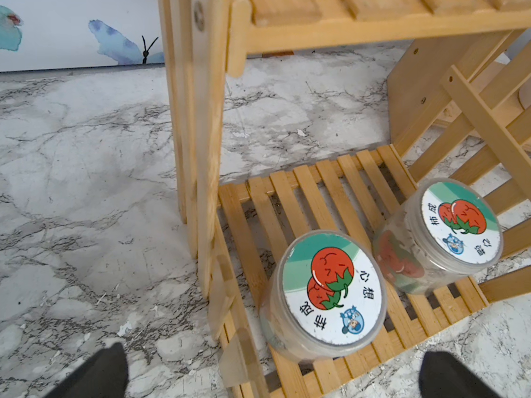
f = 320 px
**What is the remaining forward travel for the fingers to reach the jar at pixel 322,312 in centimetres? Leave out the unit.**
9.5

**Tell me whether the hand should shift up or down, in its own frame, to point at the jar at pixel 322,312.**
down

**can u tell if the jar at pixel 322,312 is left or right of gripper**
right

